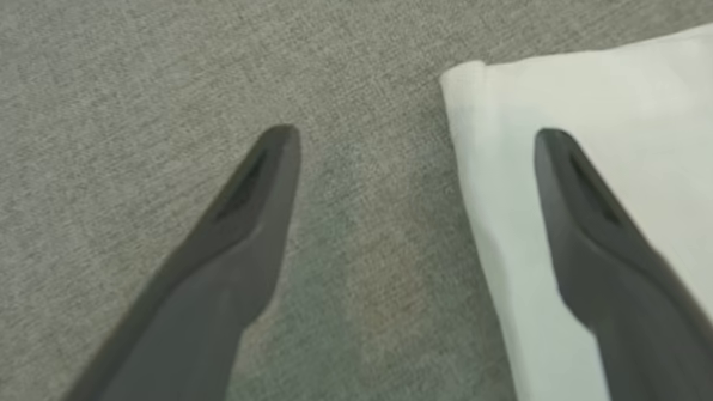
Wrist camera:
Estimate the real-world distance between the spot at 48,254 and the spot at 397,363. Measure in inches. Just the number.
3.4
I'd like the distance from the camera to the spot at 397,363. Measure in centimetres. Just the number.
13.5
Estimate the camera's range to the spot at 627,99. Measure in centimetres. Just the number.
13.4
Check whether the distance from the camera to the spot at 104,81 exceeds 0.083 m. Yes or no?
Yes
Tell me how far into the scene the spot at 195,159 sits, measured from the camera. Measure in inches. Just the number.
5.7
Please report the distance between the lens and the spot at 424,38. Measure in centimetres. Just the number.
14.2
